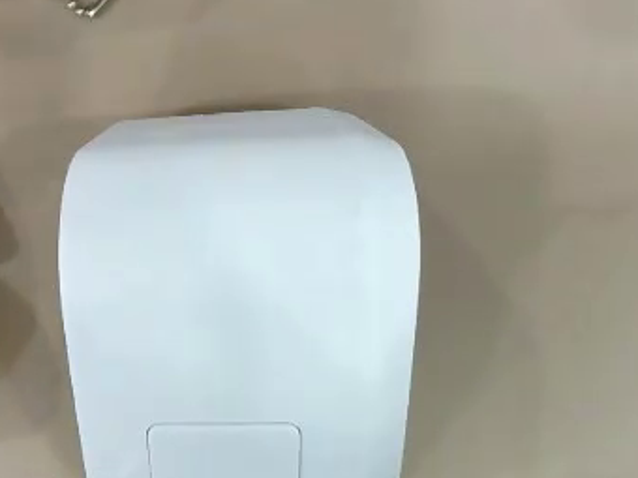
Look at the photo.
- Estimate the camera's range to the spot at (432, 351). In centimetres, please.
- roughly 17.4 centimetres
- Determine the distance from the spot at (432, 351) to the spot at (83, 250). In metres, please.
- roughly 0.113 metres
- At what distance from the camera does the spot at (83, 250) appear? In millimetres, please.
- roughly 81 millimetres
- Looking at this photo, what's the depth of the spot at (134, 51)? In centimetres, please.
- roughly 14.2 centimetres
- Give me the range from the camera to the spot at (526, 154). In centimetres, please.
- roughly 16.2 centimetres
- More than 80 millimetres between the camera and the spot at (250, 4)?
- yes
